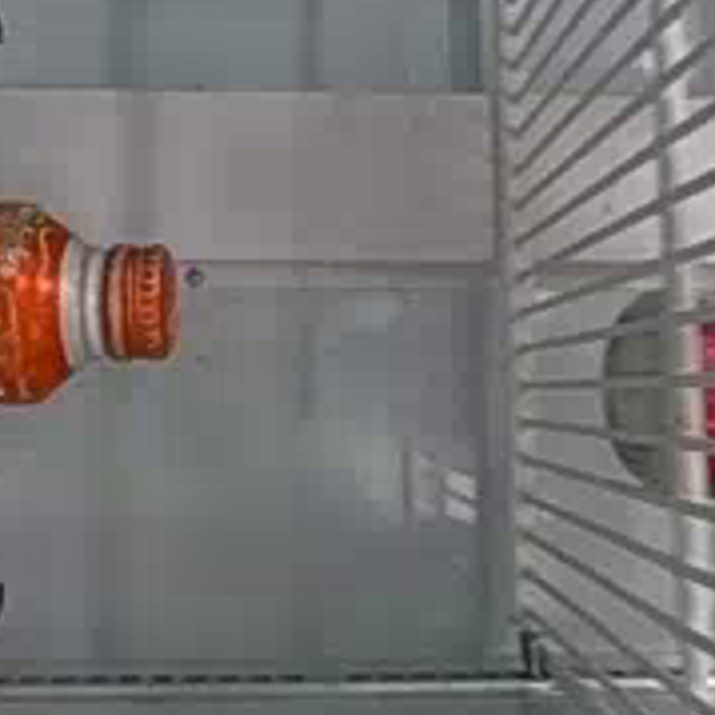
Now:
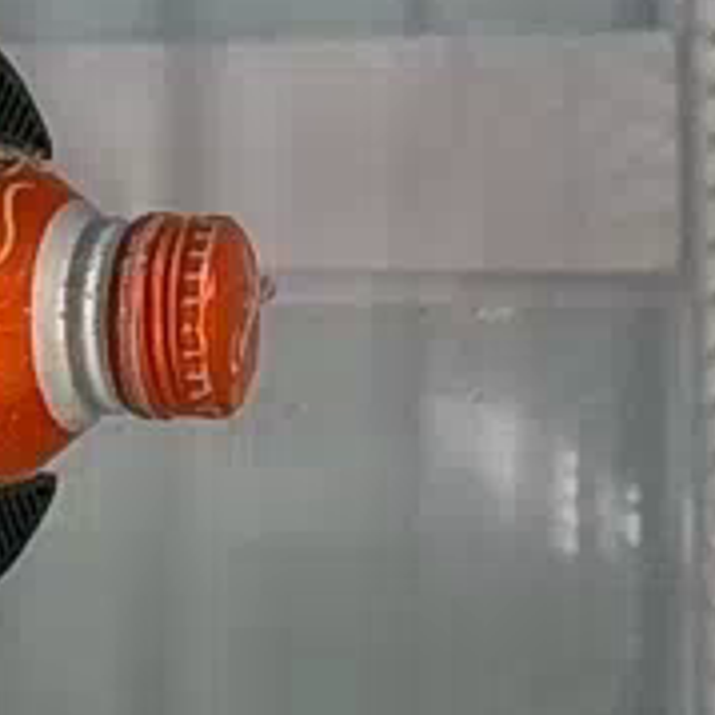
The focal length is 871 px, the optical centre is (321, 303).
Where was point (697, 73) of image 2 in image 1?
[502, 124]
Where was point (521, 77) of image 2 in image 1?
[383, 122]
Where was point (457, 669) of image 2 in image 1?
[340, 549]
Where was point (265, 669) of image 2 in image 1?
[198, 556]
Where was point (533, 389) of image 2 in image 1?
[393, 345]
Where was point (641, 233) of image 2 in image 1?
[468, 234]
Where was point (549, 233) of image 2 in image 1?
[403, 233]
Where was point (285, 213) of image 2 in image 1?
[213, 217]
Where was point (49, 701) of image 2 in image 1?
[30, 589]
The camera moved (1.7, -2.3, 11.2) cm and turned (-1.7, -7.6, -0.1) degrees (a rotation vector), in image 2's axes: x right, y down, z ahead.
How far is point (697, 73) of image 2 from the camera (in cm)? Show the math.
Same point in image 1: (502, 124)
Lens distortion: small
Without the rotation = (502, 124) rotated by (1.7, 7.6, 0.1) degrees = (629, 90)
Shift in x = 629 - 697 = -68 px
Pixels from centre = 629 - 321 = 308 px
Depth = (focal length * move right - pixels from centre * move ahead) / shift = (871 * 1.7 - 308 * 11.2) / (-68) = (1480.7 - 3449.6) / (-68) = -1968.9 / (-68) = 29.0 cm
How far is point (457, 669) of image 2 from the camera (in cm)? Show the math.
Same point in image 1: (340, 549)
Lens distortion: small
Without the rotation = (340, 549) rotated by (1.7, 7.6, 0.1) degrees = (456, 524)
Shift in y = 524 - 669 = -145 px
Pixels from centre = 524 - 303 = 221 px
Depth = (focal length * move down - pixels from centre * move ahead) / shift = (871 * (-2.3) - 221 * 11.2) / (-145) = (-2003.3 - 2475.2) / (-145) = -4478.5 / (-145) = 30.9 cm
